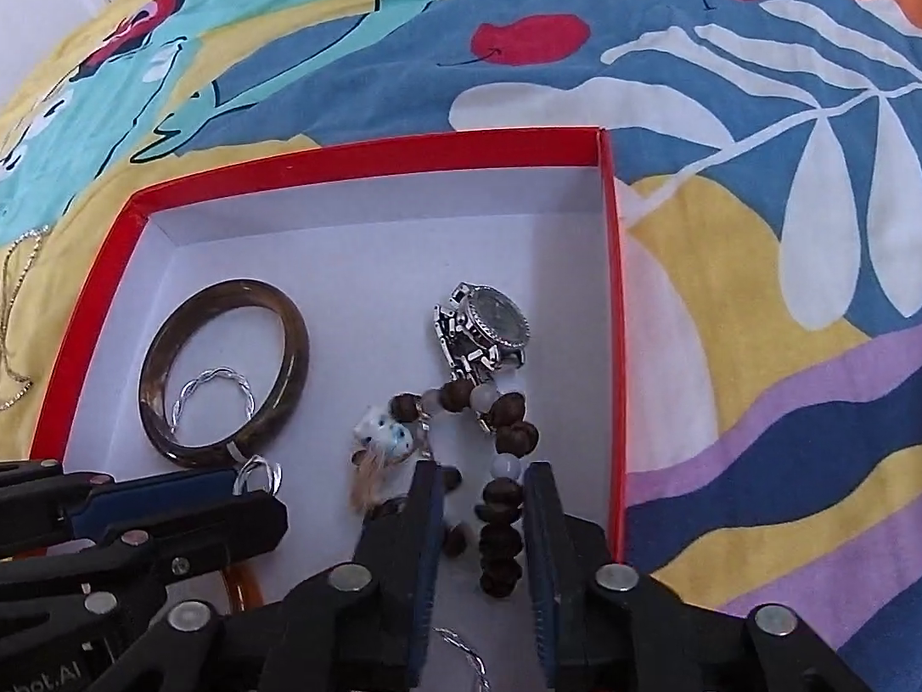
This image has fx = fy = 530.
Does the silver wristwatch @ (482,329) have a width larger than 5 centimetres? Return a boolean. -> false
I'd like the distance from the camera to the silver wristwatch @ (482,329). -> approximately 154 millimetres
